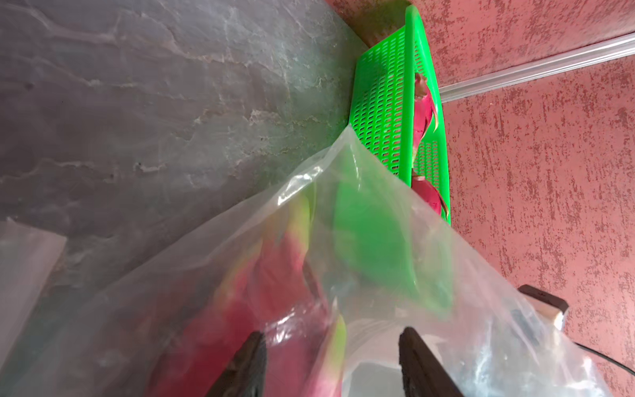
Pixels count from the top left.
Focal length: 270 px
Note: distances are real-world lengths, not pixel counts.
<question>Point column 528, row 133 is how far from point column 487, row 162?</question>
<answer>~11.1 centimeters</answer>
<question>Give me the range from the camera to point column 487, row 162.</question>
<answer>~69.3 centimeters</answer>
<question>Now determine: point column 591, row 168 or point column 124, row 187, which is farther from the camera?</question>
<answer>Point column 591, row 168</answer>
